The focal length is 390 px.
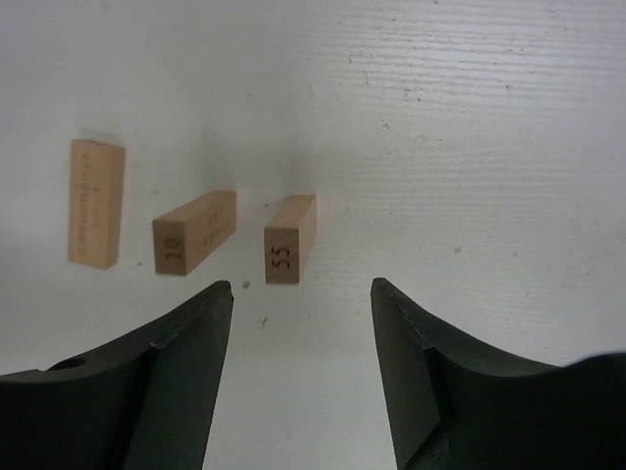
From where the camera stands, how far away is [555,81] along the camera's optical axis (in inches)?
7.72

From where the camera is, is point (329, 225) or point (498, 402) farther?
point (329, 225)

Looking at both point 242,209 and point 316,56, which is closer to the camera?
point 316,56

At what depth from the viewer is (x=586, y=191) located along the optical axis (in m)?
0.209

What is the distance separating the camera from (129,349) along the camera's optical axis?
0.271 feet

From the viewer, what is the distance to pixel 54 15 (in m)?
0.212

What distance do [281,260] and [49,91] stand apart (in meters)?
0.179

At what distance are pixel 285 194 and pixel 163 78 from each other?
9.2cm

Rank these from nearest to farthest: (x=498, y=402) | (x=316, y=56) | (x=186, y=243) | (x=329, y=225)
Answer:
1. (x=498, y=402)
2. (x=186, y=243)
3. (x=316, y=56)
4. (x=329, y=225)

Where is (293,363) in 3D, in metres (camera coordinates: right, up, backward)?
(-0.013, -0.085, -0.258)

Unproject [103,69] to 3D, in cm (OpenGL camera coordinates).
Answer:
(-11.7, 9.2, -21.7)

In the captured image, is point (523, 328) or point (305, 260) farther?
point (523, 328)

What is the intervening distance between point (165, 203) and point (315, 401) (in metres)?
0.162

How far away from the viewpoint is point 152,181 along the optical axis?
233mm

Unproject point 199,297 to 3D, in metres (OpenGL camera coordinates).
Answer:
(-0.035, -0.019, -0.121)

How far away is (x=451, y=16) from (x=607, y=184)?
122 mm

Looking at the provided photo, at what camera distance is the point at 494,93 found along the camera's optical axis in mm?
201

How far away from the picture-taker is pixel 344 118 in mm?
212

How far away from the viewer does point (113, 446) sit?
0.065 metres

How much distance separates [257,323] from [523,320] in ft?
0.538

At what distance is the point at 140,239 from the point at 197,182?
0.054 metres

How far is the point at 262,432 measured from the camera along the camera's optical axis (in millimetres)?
276

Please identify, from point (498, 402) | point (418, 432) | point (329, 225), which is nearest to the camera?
point (498, 402)
